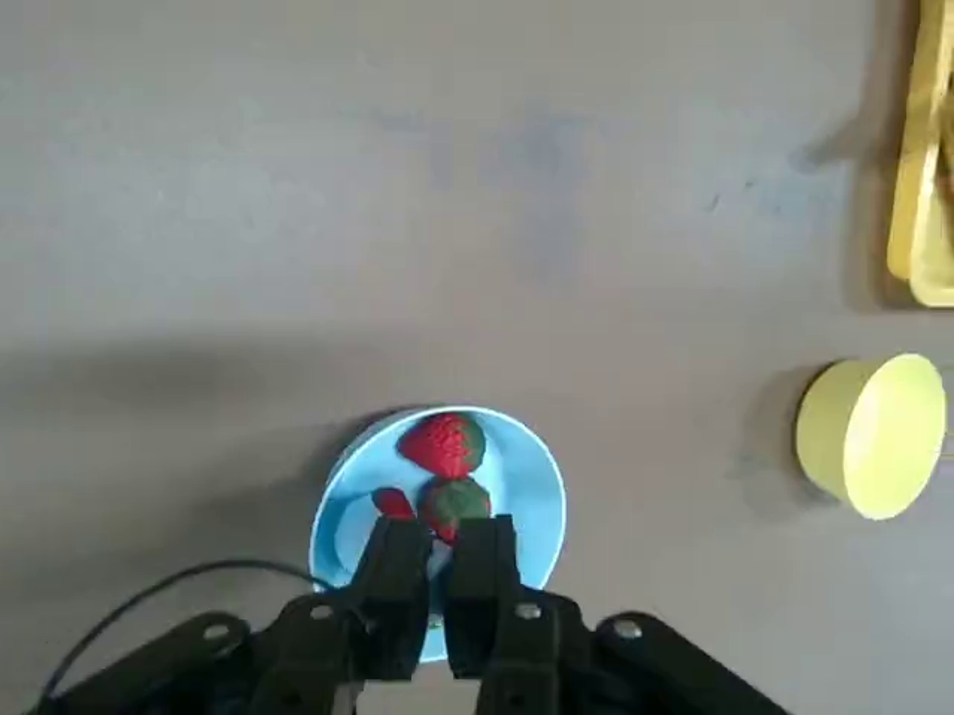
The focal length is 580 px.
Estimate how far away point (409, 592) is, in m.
0.11
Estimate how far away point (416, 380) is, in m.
0.29
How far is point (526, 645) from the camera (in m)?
0.09
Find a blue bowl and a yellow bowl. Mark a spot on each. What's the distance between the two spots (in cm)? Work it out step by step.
Blue bowl: pixel (517, 472), depth ≈ 29.5 cm
Yellow bowl: pixel (872, 417), depth ≈ 44.3 cm
Gap across the image ≈ 28.5 cm
Depth gap = 44.3 − 29.5 = 14.8 cm
Distance = √(gap across the image² + depth gap²) = √(28.5² + 14.8²) = 32.1 cm
